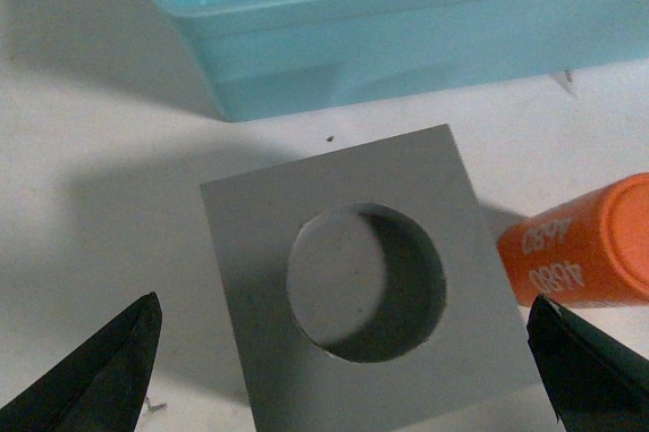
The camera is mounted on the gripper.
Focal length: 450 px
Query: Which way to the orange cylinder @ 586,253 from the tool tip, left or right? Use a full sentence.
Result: The side of the gripper that the orange cylinder @ 586,253 is on is the right.
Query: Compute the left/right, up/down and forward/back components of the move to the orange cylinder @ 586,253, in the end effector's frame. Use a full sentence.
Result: Measured from the fingertips in the tool frame, the orange cylinder @ 586,253 lies 94 millimeters right, 25 millimeters down and 51 millimeters forward.
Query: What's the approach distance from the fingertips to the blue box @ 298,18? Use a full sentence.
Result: Along the tool axis, the blue box @ 298,18 sits beyond the tool tip by 85 millimeters.
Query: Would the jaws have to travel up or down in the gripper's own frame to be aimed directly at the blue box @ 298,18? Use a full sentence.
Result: For pointing at the blue box @ 298,18, the required vertical shift in the gripper frame is up.
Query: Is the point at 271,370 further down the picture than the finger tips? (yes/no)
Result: Yes.
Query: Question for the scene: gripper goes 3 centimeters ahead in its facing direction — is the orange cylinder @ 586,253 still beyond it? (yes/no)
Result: Yes.
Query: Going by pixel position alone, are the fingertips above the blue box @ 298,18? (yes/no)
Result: No.
